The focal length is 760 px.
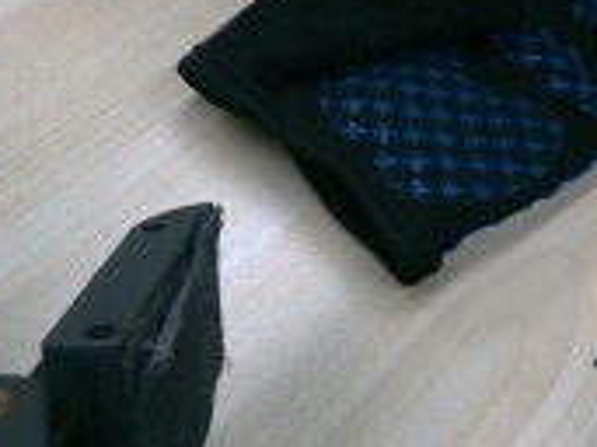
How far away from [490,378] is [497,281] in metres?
0.022

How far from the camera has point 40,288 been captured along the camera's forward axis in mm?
144

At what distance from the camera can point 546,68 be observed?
174 millimetres

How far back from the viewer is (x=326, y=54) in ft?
0.537

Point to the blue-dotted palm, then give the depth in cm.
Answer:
(441, 89), 16.6 cm

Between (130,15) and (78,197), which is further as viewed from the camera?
(130,15)

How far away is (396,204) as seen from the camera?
15.1cm

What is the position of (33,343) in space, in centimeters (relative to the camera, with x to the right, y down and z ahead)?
(-4.7, 2.1, 13.9)

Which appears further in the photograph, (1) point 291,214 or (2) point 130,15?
(2) point 130,15

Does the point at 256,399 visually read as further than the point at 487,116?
No

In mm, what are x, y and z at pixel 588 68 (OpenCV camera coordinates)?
(70, -38, 177)

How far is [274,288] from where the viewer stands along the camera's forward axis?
0.150 meters

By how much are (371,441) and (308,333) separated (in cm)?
2.3

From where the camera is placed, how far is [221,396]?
0.139 metres

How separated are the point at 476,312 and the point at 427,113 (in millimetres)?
44

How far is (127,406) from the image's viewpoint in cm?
6.7

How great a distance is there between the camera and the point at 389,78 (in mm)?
166

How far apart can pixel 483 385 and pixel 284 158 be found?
6.3 cm
